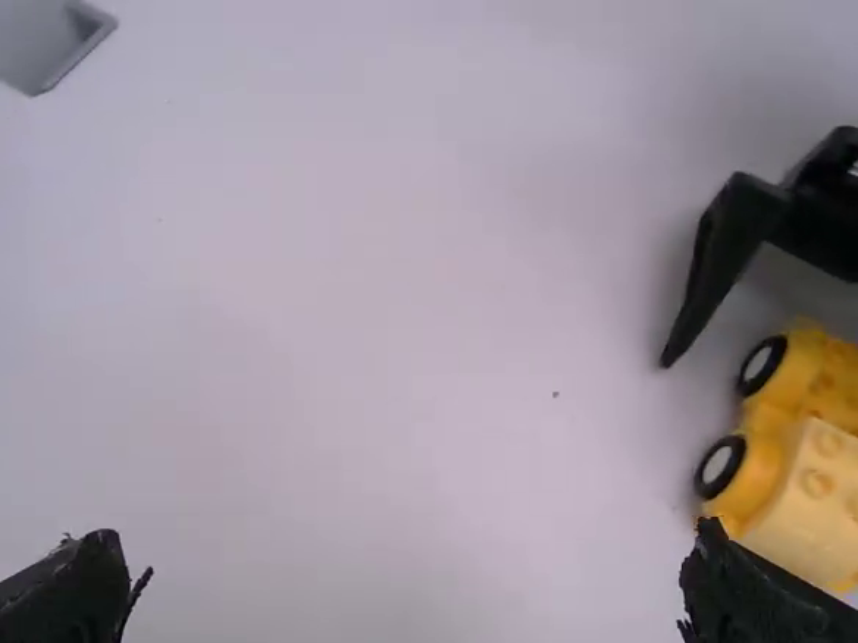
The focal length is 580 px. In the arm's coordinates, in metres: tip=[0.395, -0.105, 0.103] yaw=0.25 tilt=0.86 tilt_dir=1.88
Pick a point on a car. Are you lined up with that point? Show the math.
Car: at (810, 489)
Going straight down, the gripper lands at: (427, 584)
Gap right in the picture ≈ 0.130 m
Gap up in the picture ≈ 0.028 m
Picture right, in the arm's axes = (cos(yaw), sin(yaw)) = (cos(0.25), sin(0.25)) = (0.969, 0.247)
Picture up, in the arm's axes = (-sin(yaw), cos(yaw)) = (-0.247, 0.969)
Move = gap right × picture right + gap up × picture up = 0.130 × (0.969, 0.247) + 0.028 × (-0.247, 0.969) = (0.119, 0.059) m
Goal = tip + move = (0.395, -0.105) + (0.119, 0.059) = (0.514, -0.046) m
Distance to move = √(0.119² + 0.059²) = 0.133 m
Lined up (within 0.02 m)? 0.133 ≥ 0.02, so no
